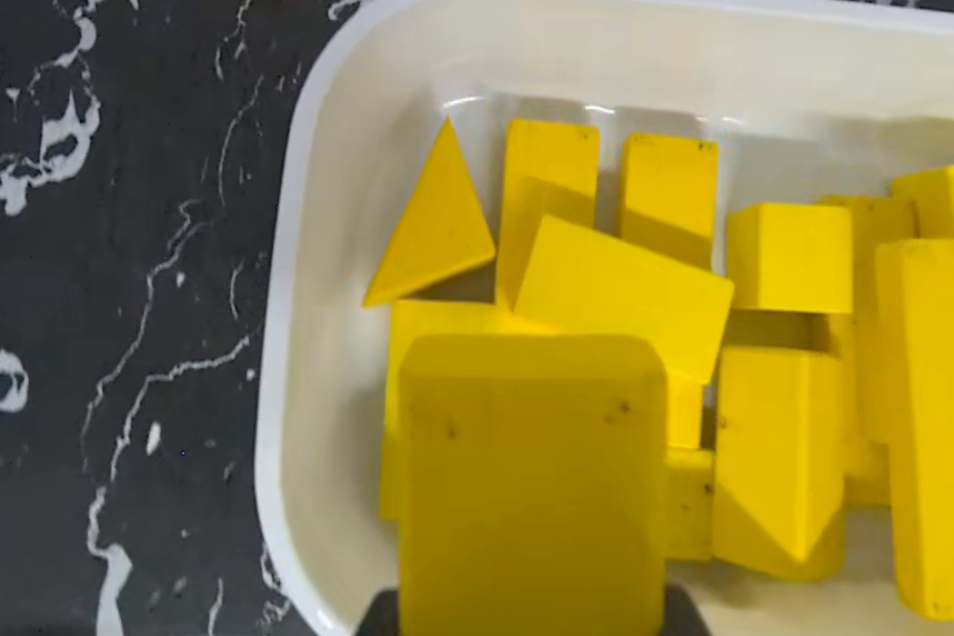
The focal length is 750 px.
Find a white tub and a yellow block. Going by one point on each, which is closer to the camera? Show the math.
White tub: pixel (833, 93), depth ≈ 23.0 cm
Yellow block: pixel (536, 417), depth ≈ 7.9 cm
Depths: 7.9 < 23.0
Closer to the camera: yellow block
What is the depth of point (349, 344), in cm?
23.0
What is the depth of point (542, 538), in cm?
7.9
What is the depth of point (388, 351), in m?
0.24
